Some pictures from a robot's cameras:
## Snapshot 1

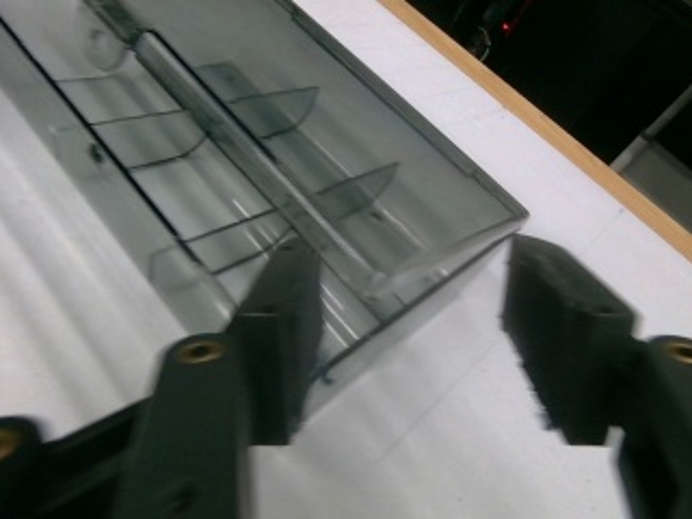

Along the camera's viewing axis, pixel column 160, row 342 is 6.1 inches out.
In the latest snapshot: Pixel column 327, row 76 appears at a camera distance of 9.1 inches.
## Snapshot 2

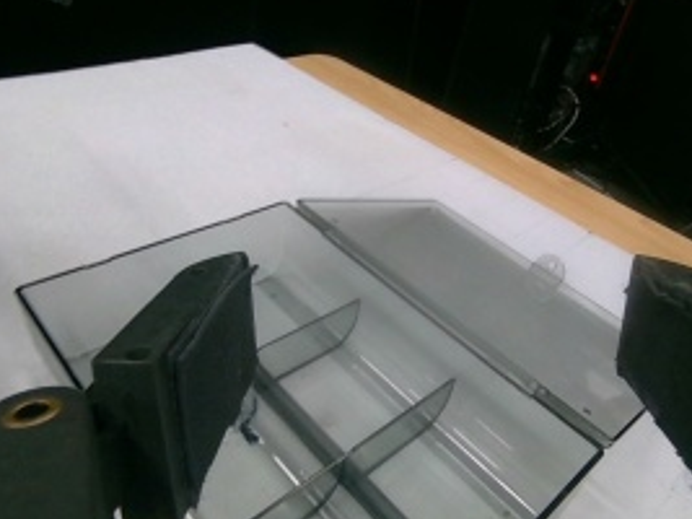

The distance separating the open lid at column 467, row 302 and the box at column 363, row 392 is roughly 3.4 inches.
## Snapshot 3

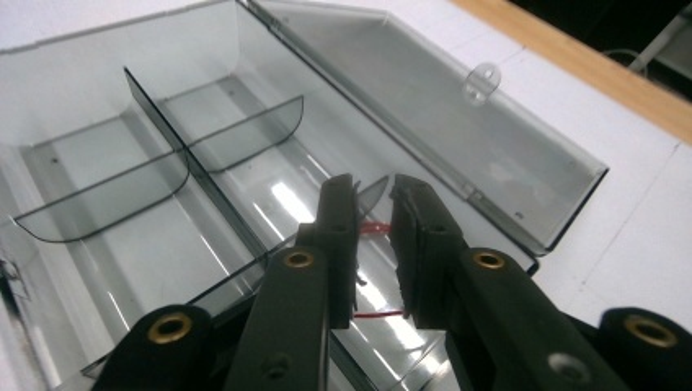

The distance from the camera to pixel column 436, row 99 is 8.7 inches.
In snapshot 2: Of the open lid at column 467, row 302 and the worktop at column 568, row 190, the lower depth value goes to the open lid.
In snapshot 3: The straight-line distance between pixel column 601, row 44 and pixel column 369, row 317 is 63.4 inches.
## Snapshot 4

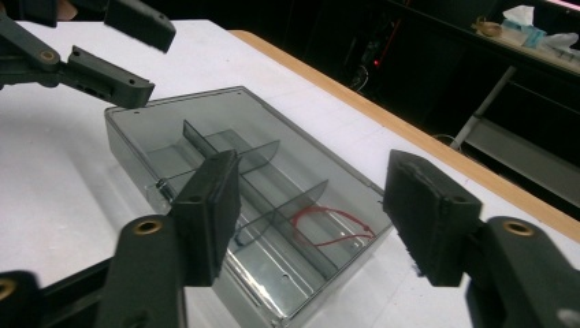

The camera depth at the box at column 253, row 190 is 9.0 inches.
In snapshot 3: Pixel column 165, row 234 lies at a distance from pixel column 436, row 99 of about 6.7 inches.
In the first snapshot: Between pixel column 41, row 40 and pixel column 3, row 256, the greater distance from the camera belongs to pixel column 41, row 40.
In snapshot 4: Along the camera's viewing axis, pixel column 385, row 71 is 76.5 inches out.
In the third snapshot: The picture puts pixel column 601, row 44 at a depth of 51.1 inches.
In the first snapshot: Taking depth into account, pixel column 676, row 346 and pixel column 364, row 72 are 7.4 inches apart.
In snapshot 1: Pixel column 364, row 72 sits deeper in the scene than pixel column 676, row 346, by 6.0 inches.
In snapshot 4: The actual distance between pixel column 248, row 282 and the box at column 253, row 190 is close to 3.8 inches.
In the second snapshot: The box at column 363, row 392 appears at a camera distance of 9.7 inches.
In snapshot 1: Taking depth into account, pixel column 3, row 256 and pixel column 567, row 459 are 8.3 inches apart.
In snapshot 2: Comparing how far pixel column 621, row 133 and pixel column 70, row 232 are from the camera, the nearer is pixel column 70, row 232.
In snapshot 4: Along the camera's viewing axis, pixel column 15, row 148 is 8.7 inches out.
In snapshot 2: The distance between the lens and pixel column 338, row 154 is 16.7 inches.
